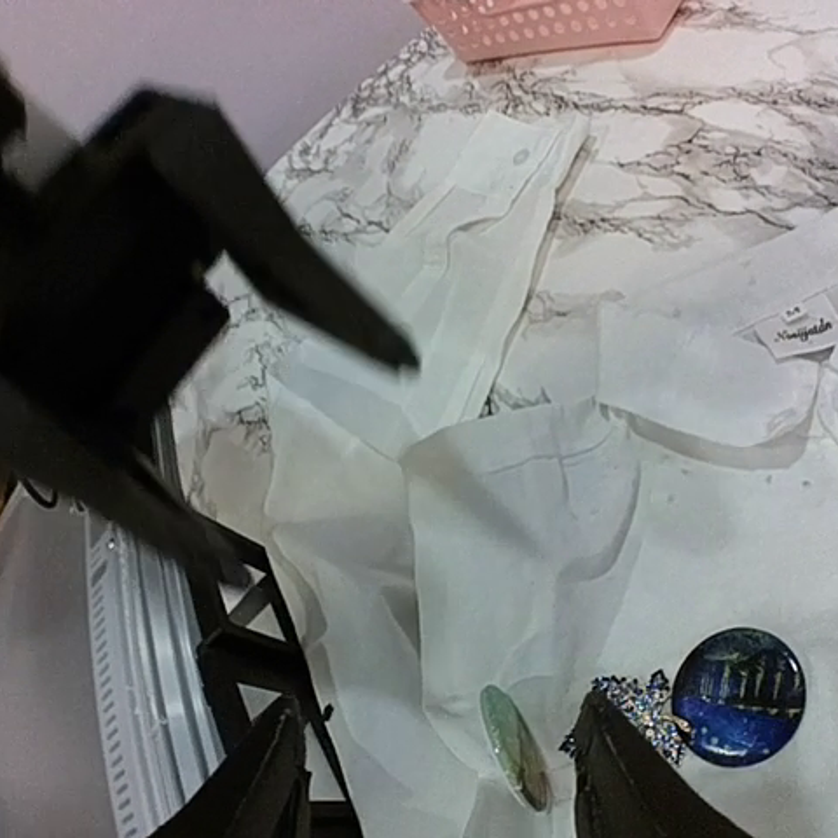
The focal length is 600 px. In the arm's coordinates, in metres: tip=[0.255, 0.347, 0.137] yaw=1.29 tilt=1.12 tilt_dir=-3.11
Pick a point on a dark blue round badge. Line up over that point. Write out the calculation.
Dark blue round badge: at (741, 681)
Going straight down, the gripper lands at: (621, 733)
Offset right in the picture ≈ 0.041 m
Offset up in the picture ≈ 0.009 m
Picture right, in the arm's axes = (cos(yaw), sin(yaw)) = (cos(1.29), sin(1.29)) = (0.277, 0.961)
Picture up, in the arm's axes = (-sin(yaw), cos(yaw)) = (-0.961, 0.277)
Move = offset right × picture right + offset up × picture up = 0.041 × (0.277, 0.961) + 0.009 × (-0.961, 0.277) = (0.003, 0.042) m
Target = tip + move = (0.255, 0.347) + (0.003, 0.042) = (0.258, 0.389) m
Distance to move = √(0.003² + 0.042²) = 0.042 m
Lined up before moving (within 0.02 m)? 0.042 ≥ 0.02, so no
